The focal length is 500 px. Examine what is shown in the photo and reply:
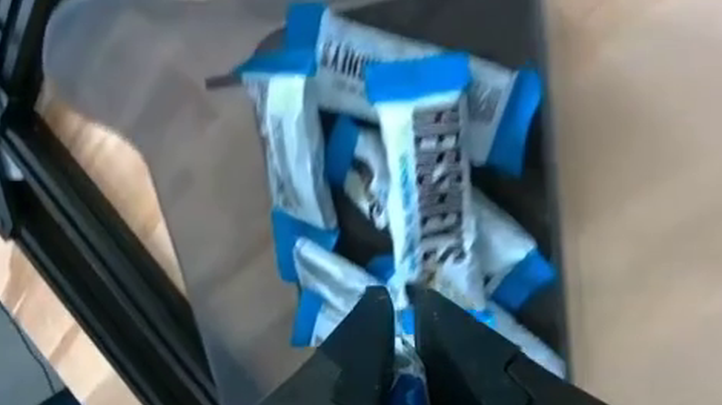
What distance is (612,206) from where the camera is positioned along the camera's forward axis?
163mm

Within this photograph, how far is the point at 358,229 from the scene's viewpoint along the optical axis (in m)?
0.20

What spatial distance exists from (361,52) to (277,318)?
0.14 m

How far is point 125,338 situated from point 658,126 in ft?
0.96

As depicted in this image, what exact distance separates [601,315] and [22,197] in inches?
12.55

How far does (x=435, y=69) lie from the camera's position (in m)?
0.15

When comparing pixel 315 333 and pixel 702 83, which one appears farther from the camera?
pixel 315 333

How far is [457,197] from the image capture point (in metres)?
0.15

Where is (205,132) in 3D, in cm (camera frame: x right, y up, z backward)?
(-7.3, 3.2, -23.3)

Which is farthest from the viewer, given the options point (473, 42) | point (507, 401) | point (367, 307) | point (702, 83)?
point (473, 42)

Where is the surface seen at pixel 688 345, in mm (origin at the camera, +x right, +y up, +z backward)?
(110, -48, -165)

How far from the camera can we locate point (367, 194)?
18.2 cm

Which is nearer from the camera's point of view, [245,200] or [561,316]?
[561,316]

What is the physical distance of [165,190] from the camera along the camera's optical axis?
10.17 inches

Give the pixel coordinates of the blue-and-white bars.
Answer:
(384, 172)

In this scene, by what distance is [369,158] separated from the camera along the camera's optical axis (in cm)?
17.8

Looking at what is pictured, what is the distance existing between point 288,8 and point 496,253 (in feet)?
0.39

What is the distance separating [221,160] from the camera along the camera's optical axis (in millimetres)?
233
